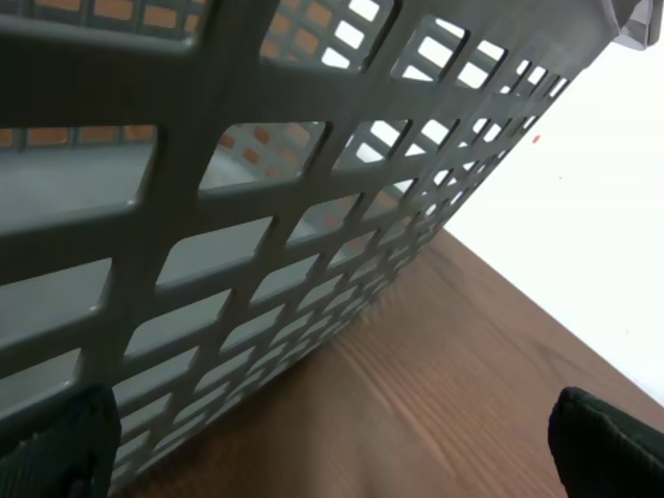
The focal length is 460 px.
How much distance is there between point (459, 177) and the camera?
230mm

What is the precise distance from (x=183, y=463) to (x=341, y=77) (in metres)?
0.229

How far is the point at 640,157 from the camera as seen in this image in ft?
1.691

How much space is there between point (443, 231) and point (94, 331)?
61.0 cm

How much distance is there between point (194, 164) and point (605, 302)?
61.9 centimetres

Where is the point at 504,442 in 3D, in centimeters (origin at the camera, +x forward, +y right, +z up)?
(37.2, 14.1, -15.7)

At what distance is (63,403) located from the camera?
83 mm

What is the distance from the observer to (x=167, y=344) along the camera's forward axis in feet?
0.385

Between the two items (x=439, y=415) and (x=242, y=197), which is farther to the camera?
(x=439, y=415)

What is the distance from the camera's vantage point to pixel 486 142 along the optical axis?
21.7 cm

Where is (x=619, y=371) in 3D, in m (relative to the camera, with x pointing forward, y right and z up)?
(0.570, 0.359, -0.153)

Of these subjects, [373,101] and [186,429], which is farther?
[186,429]

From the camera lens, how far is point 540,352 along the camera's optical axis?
51.1 cm

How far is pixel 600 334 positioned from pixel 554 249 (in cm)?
12.2

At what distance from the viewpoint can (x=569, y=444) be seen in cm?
9.0

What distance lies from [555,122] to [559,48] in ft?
1.349

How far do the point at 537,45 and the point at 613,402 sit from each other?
0.476 metres

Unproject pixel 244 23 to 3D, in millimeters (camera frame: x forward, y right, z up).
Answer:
(62, -12, 31)

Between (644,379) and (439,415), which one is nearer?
(439,415)

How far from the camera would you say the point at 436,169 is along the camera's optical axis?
189mm

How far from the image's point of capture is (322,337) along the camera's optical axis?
1.030 feet

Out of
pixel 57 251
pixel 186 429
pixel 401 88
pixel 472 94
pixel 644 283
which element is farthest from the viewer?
pixel 644 283

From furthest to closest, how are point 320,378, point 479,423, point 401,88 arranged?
point 479,423
point 320,378
point 401,88
